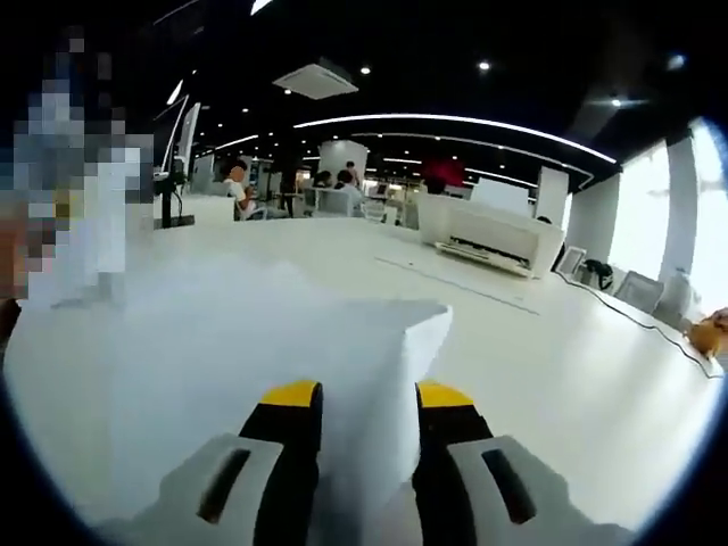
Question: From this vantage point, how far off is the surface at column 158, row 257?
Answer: ~25.3 cm.

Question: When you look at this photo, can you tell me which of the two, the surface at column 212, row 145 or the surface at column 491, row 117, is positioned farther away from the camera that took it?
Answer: The surface at column 212, row 145.

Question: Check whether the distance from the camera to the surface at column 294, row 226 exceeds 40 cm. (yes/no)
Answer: Yes.

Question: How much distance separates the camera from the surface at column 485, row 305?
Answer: ~28.3 cm.

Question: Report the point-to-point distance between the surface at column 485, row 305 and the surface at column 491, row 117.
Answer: ~417.6 cm.

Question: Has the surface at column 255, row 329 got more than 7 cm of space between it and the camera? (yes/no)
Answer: Yes.

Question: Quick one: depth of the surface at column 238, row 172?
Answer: ~232.3 cm.

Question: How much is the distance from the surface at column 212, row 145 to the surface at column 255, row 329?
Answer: ~630.0 cm.

